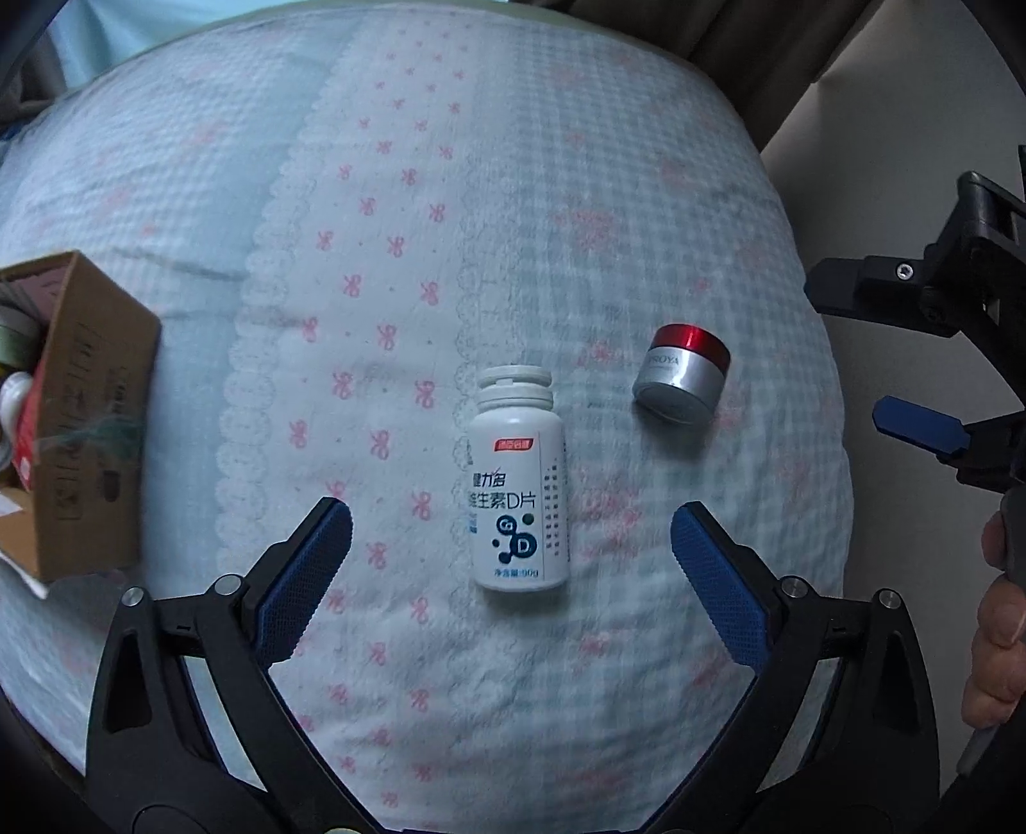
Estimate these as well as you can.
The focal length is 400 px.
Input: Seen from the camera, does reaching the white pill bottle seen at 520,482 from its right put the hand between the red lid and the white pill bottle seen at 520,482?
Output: Yes.
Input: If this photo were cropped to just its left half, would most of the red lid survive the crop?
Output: No.
